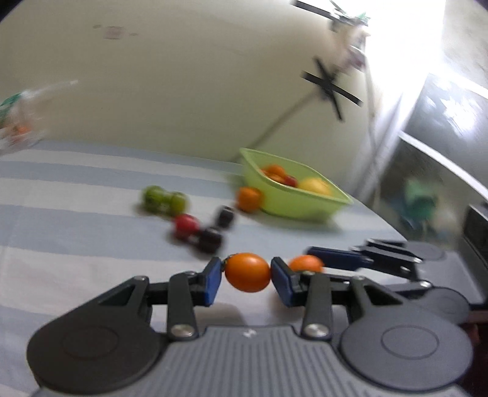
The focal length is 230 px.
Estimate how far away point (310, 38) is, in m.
0.407
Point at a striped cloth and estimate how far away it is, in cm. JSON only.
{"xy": [75, 233], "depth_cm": 16.8}
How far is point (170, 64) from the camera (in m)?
0.343
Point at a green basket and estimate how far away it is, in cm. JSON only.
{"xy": [282, 200], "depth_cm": 31.7}
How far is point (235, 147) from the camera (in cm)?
50.8
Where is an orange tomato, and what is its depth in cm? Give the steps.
Position in the image: (249, 197)
Edges: (236, 196), (261, 202)
Apparent size = √((261 - 236)² + (202 - 196)²) = 26 px
Real size ≈ 3.5 cm
Depth = focal length × real size / apparent size = 230 × 3.5 / 26 = 31.0 cm
